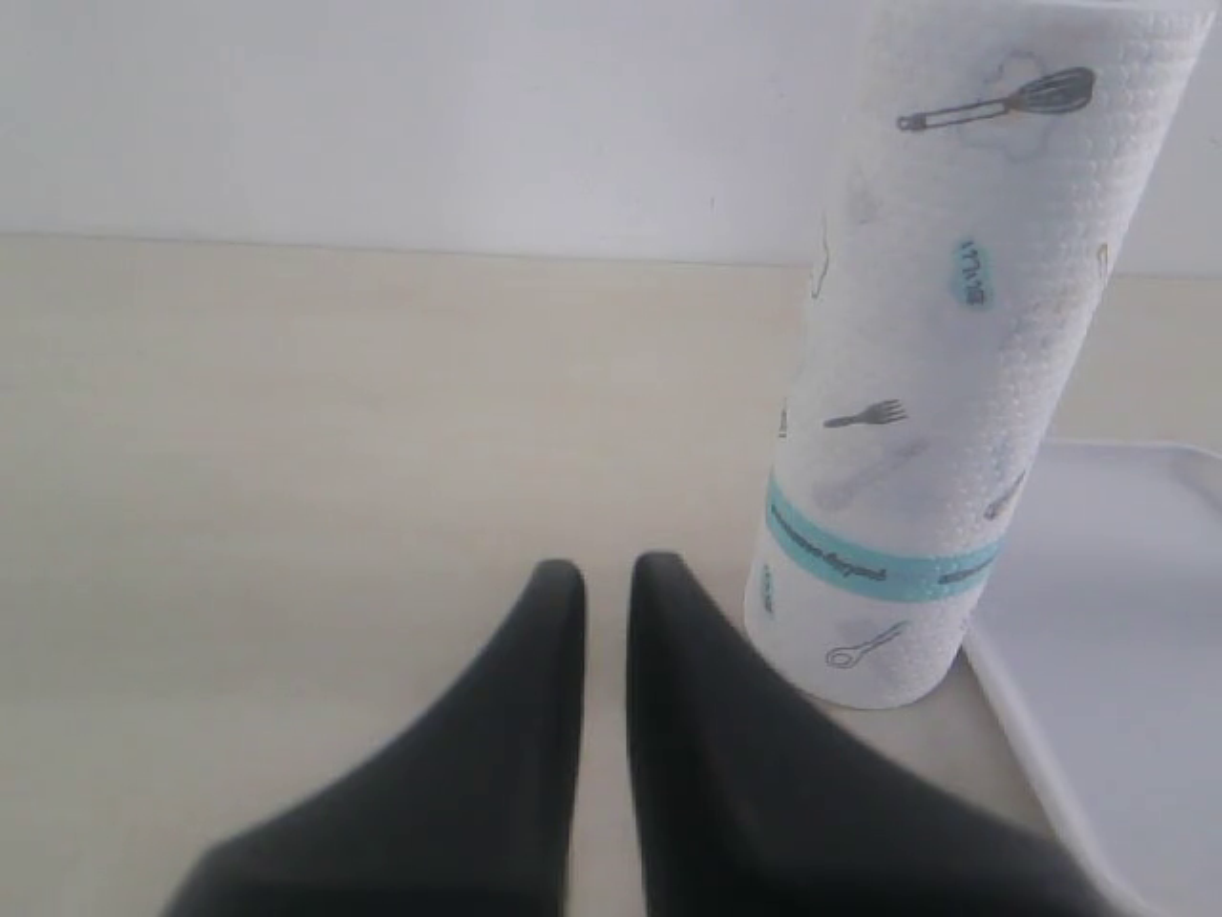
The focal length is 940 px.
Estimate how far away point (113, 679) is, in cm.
33.2
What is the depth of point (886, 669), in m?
0.333
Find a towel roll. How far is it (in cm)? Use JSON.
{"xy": [946, 344], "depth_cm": 25.9}
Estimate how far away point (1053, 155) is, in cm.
22.8
